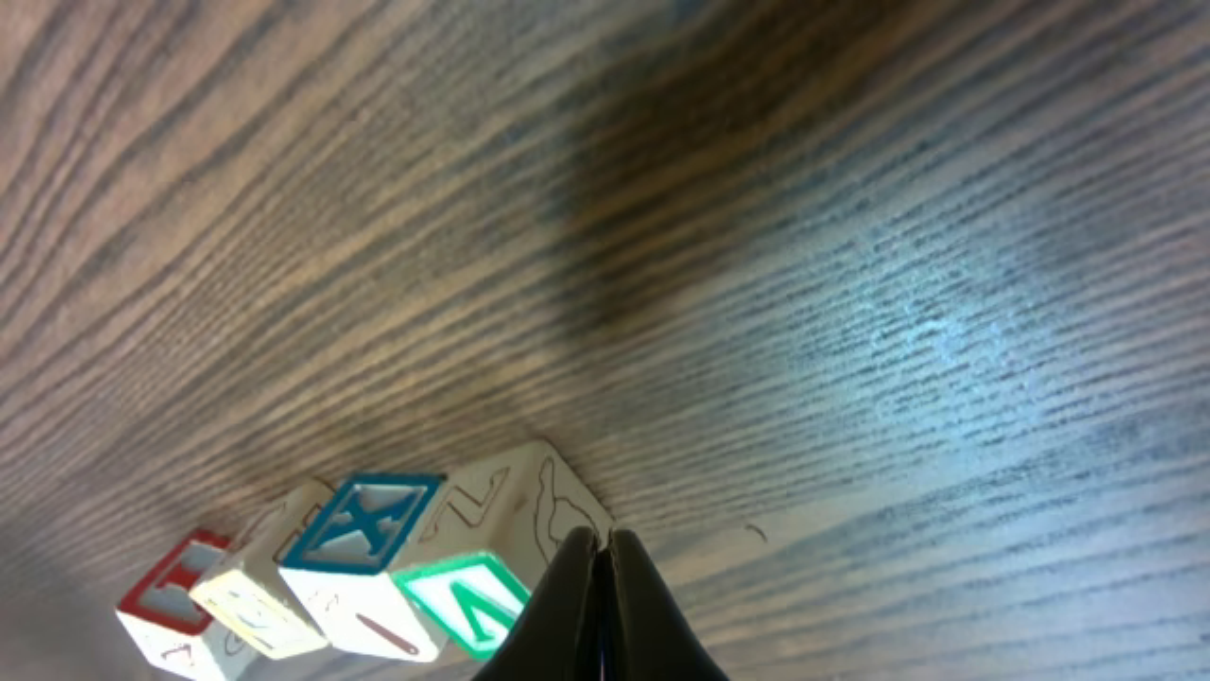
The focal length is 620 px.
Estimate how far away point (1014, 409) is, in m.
0.100
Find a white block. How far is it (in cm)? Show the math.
Pixel: (515, 500)
Edge pixels: (424, 612), (568, 466)
Size in pixels = sqrt((568 - 424)**2 + (612 - 466)**2) = 205 px
True size ~ 4.1 cm
Depth = focal length * true size / size in pixels = 620 * 4.1 / 205 = 12.4 cm
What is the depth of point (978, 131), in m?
0.080
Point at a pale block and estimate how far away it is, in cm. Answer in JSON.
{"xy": [241, 593], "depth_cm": 14.6}
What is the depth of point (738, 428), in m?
0.117
